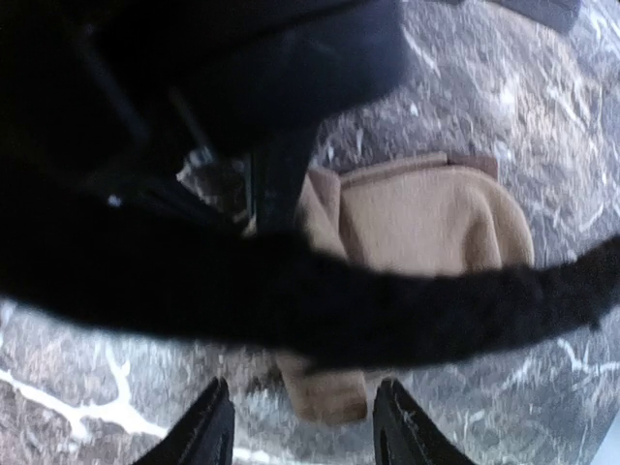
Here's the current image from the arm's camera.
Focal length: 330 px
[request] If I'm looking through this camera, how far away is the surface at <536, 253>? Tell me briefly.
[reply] The surface at <536, 253> sits 15 cm from the camera.
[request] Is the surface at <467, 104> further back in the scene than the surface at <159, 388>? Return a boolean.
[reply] true
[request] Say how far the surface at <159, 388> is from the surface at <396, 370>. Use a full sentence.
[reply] The surface at <159, 388> and the surface at <396, 370> sit about 10 cm from each other.
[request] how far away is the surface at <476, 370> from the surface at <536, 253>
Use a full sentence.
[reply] The distance from the surface at <536, 253> to the surface at <476, 370> is 7 cm.
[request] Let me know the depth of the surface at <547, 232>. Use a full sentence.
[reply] From where the picture was taken, the surface at <547, 232> is about 15 cm away.
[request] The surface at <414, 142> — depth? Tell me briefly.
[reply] The surface at <414, 142> sits 13 cm from the camera.
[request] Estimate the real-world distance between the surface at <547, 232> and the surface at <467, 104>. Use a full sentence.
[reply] The segment joining the surface at <547, 232> and the surface at <467, 104> has a length of 9 cm.
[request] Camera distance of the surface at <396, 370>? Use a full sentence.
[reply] In this image, the depth of the surface at <396, 370> is roughly 13 cm.
